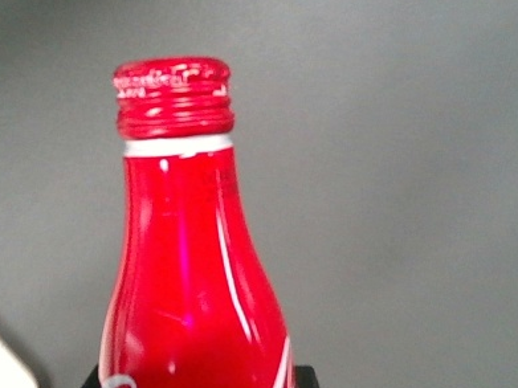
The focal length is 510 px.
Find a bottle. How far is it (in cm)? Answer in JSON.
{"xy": [195, 352], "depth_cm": 11.3}
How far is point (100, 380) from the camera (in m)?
0.139
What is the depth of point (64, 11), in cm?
36.8
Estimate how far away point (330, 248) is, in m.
0.426
